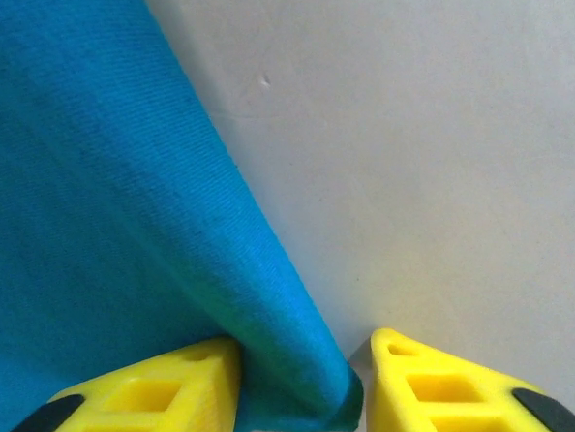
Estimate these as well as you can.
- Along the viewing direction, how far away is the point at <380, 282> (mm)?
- 75 millimeters
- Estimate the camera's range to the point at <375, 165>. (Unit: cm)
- 7 centimeters
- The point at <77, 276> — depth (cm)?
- 8 centimeters
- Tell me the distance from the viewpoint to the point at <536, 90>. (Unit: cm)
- 6 centimeters
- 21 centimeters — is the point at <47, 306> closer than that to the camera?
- yes
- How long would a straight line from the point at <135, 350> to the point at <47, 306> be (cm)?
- 2 centimeters
